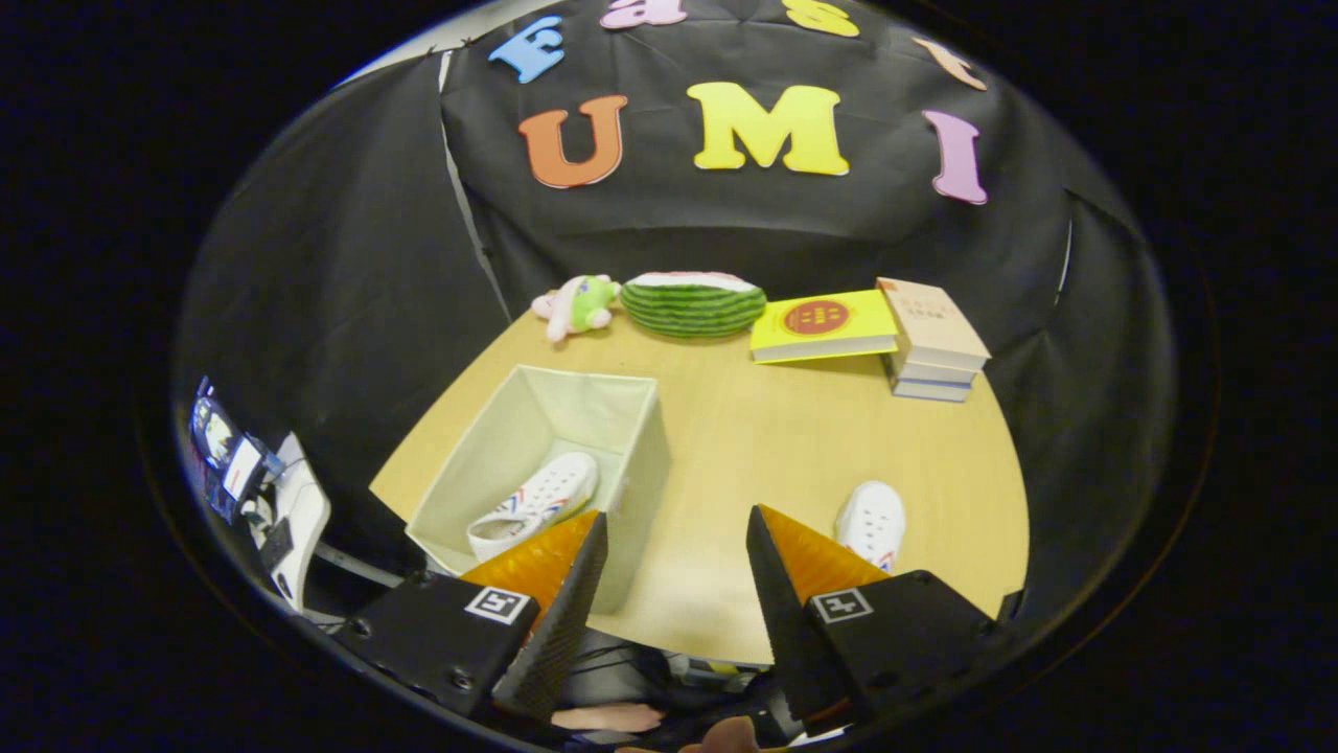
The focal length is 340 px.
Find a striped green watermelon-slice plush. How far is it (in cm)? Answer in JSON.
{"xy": [690, 304], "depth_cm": 60.7}
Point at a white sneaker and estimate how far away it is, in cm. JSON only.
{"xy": [555, 493], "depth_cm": 37.1}
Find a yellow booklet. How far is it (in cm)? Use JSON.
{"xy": [824, 325], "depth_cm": 56.6}
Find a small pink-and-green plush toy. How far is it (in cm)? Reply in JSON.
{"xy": [573, 306], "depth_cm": 67.9}
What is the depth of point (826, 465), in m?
0.435
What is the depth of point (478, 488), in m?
0.337
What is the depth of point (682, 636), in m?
0.281
